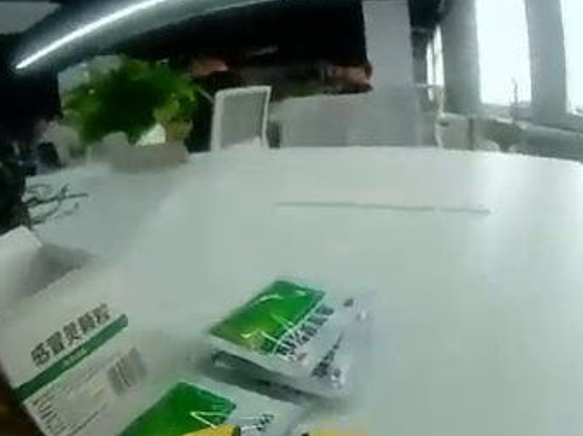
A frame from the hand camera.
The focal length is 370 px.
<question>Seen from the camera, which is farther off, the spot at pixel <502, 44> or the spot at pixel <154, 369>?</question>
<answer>The spot at pixel <502, 44></answer>
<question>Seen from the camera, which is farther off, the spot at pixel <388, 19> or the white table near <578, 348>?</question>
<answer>The spot at pixel <388, 19></answer>
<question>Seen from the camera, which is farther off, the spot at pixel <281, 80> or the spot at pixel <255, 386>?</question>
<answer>The spot at pixel <281, 80></answer>
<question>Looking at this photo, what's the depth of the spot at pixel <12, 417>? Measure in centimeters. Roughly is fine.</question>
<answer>14 cm</answer>
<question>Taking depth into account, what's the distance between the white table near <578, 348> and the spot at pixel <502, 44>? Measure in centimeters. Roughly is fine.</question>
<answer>345 cm</answer>
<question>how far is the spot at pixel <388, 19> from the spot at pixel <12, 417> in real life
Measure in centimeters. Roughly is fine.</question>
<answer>515 cm</answer>
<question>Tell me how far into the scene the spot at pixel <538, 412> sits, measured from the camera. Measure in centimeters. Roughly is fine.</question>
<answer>13 cm</answer>
